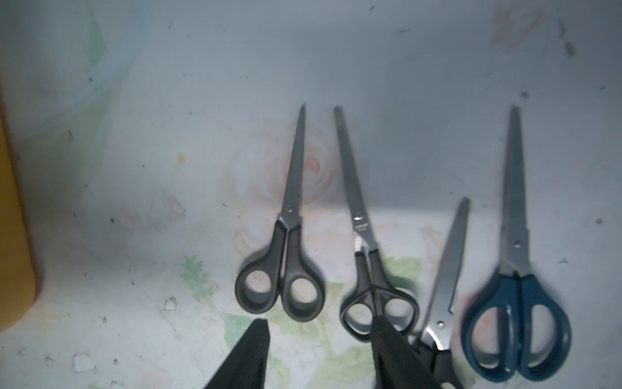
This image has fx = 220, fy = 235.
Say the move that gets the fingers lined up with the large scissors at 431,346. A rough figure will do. 86 mm right; 72 mm down
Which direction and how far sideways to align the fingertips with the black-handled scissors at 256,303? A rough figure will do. 44 mm left
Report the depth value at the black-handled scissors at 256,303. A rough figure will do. Roughly 167 mm
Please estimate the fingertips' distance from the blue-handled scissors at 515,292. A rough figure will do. Roughly 144 mm
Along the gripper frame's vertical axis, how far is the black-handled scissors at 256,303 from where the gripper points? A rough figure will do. 53 mm down
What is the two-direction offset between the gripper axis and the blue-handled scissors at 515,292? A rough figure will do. 135 mm right; 29 mm down
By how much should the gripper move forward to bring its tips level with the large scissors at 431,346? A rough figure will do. Roughly 36 mm
